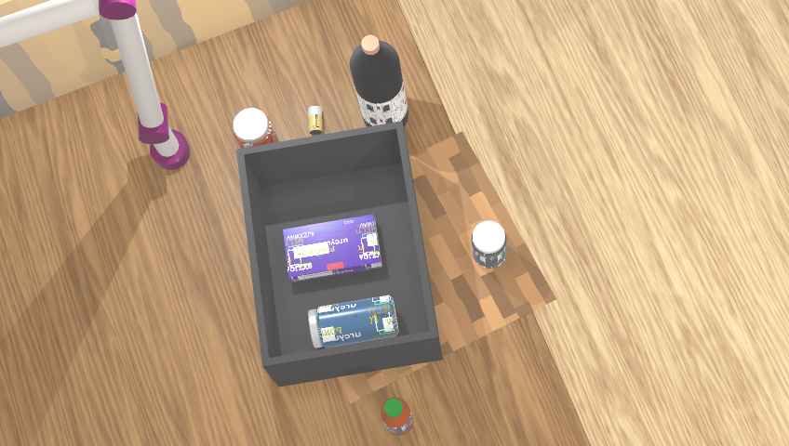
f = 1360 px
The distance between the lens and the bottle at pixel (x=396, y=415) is 7.5 feet.
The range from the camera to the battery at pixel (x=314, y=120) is 8.5 feet.
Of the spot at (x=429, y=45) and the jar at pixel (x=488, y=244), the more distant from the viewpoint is the spot at (x=429, y=45).
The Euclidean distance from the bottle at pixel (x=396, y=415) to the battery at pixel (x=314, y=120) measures 2.0 feet.
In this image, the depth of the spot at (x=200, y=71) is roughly 8.8 feet.
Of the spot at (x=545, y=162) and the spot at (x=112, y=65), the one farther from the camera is the spot at (x=545, y=162).
